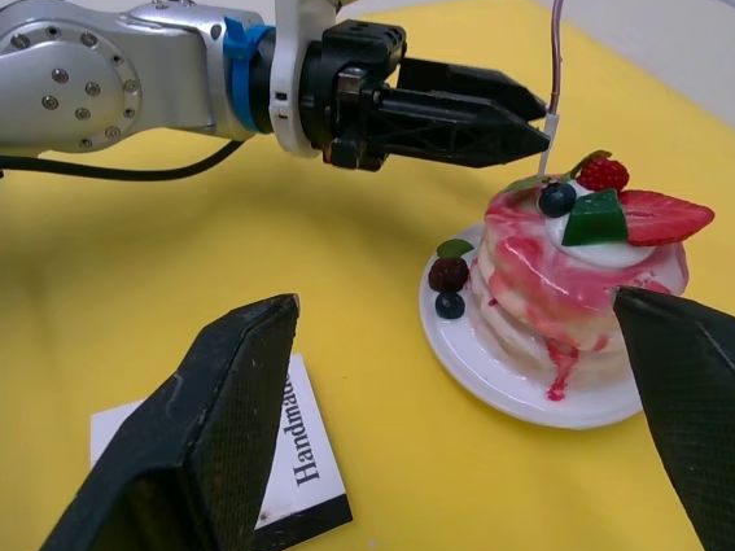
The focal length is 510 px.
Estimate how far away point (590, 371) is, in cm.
21.3
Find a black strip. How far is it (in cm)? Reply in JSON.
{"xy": [306, 524], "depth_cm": 18.3}
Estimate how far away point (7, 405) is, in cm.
20.5
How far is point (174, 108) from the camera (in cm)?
22.9
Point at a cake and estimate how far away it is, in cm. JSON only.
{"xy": [572, 236], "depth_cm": 19.3}
